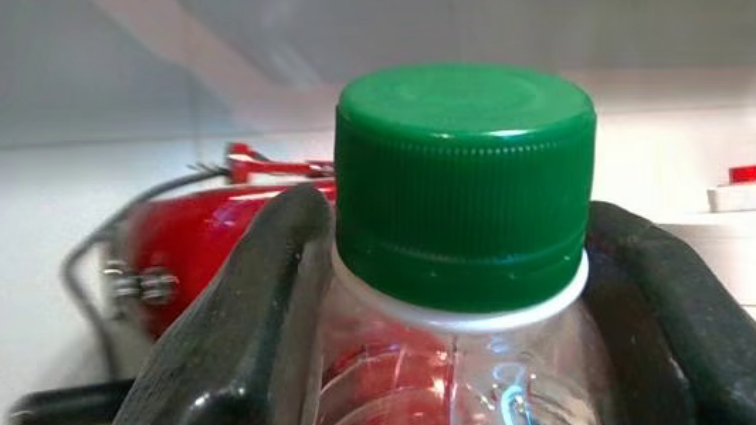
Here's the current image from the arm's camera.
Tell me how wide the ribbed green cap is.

Approx. 30 millimetres

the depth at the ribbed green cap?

Approx. 59 millimetres

